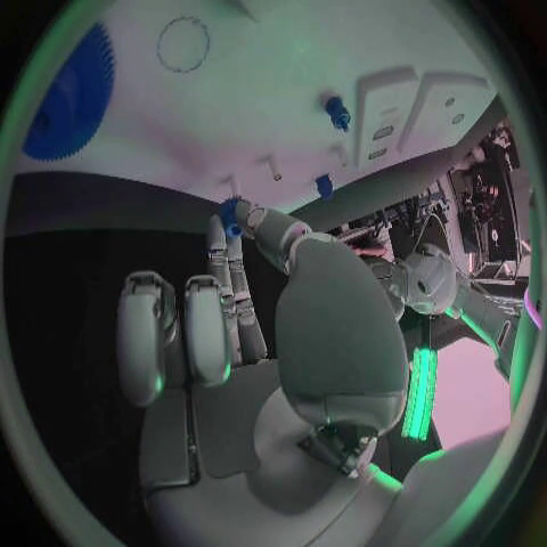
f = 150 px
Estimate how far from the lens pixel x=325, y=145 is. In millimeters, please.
approx. 123 millimeters
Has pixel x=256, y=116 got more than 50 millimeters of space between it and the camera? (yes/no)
yes
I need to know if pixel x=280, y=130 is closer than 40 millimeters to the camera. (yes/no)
no
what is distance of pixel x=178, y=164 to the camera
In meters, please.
approx. 0.092 meters
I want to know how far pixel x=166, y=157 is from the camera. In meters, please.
approx. 0.081 meters
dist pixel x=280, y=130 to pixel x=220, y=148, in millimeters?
approx. 47 millimeters
